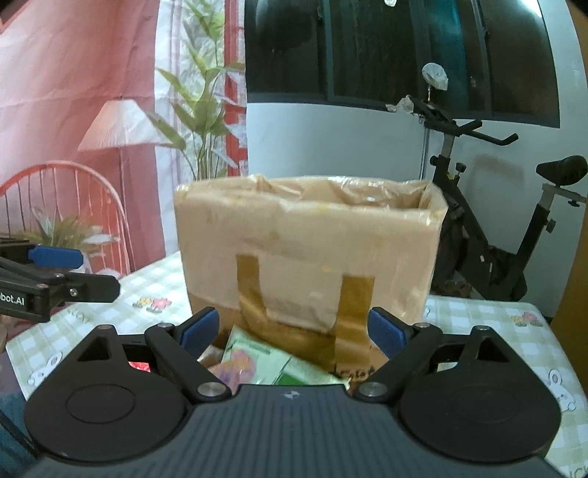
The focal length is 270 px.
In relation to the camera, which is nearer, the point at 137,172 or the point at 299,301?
the point at 299,301

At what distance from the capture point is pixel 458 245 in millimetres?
1154

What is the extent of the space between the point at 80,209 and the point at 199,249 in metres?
0.41

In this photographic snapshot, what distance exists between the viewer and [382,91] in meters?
1.47

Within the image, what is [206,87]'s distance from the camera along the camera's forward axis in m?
0.72

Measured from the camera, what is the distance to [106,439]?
0.03 m

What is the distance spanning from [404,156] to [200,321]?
165.0cm

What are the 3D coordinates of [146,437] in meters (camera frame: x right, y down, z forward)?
(-0.027, 0.037, 0.036)

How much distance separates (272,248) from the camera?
24.8cm

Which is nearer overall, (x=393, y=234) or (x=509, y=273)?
(x=393, y=234)

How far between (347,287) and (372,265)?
30 millimetres

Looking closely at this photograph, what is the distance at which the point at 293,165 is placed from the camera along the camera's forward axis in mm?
1299

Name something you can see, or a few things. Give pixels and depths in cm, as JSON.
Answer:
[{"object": "green packet", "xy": [257, 364], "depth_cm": 21.2}, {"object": "exercise bike", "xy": [491, 270], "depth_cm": 95.1}]

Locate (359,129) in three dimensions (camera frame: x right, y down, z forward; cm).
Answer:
(36.8, -61.0, 136.5)

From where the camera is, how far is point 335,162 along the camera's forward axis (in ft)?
4.49

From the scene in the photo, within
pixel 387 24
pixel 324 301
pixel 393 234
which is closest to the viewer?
pixel 393 234

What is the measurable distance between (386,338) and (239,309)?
0.22m

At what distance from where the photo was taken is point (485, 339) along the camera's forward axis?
0.07 meters
